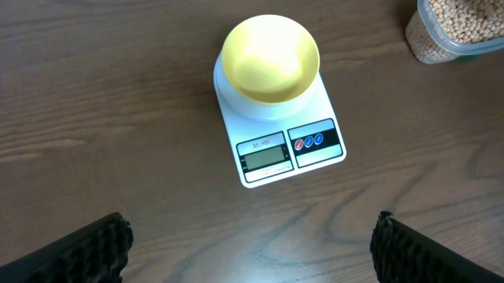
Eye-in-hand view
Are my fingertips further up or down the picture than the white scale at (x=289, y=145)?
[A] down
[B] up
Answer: A
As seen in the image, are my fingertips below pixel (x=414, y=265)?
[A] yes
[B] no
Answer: B
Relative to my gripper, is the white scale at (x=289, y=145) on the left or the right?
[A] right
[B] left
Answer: A
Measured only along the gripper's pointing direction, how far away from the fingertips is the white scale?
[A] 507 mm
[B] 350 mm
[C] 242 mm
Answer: C
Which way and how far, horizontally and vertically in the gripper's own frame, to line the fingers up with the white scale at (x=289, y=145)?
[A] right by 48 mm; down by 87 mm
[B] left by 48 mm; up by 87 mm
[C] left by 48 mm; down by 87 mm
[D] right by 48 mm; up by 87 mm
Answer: A
